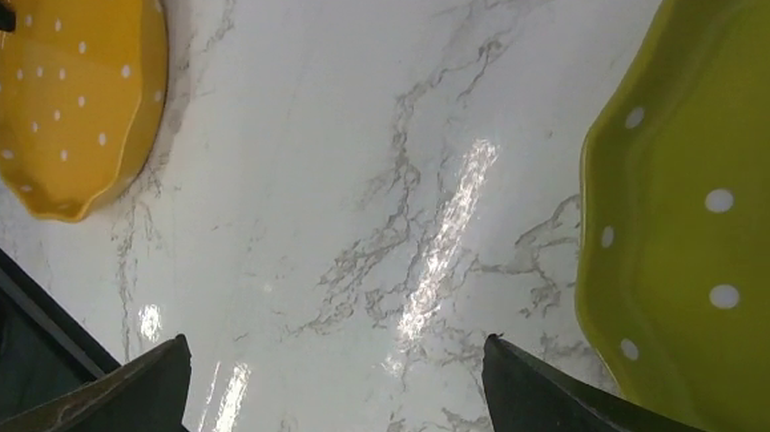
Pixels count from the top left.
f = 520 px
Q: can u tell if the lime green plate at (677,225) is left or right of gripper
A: To grasp the lime green plate at (677,225), the jaws have to slide right.
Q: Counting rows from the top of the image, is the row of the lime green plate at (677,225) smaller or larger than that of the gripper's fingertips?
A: The row number is smaller for the lime green plate at (677,225).
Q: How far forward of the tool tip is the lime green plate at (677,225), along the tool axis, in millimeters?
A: The approach-axis offset between the TCP and the lime green plate at (677,225) is 34mm.
